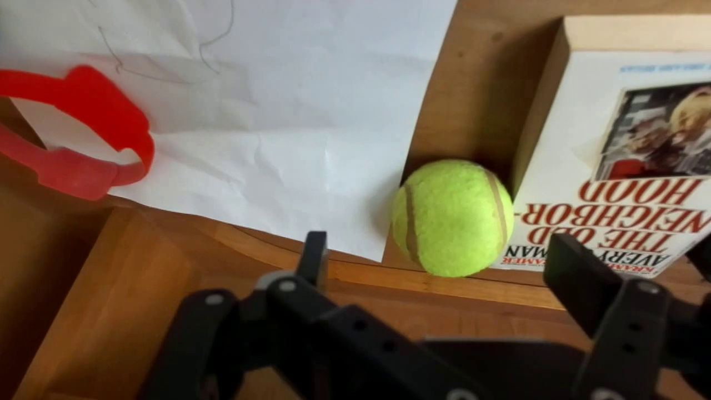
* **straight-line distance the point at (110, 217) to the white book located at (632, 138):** 0.331m
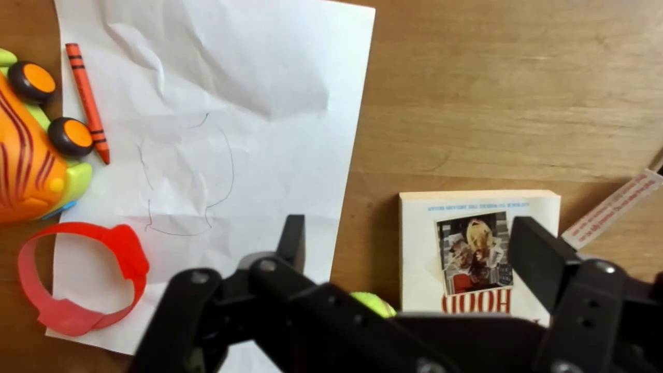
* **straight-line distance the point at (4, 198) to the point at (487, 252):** 0.322m
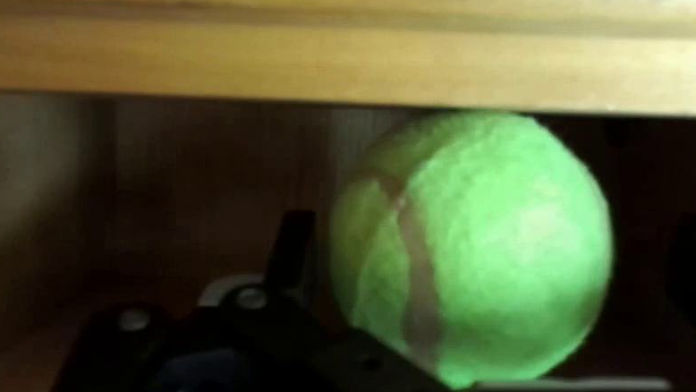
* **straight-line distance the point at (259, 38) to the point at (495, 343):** 0.073m
